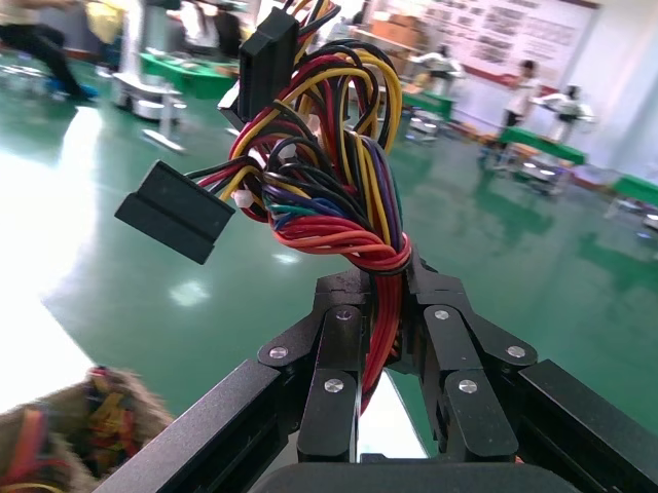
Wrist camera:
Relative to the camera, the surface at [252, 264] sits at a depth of 2.39 meters.
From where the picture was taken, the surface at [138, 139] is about 3.58 meters away.
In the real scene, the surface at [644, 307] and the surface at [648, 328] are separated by 0.29 meters, point to point.
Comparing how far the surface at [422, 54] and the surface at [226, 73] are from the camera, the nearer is the surface at [226, 73].
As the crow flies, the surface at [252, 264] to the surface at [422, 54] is 4.90 meters.
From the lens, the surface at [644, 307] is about 3.09 meters away.
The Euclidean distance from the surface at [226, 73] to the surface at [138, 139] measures 0.86 meters.
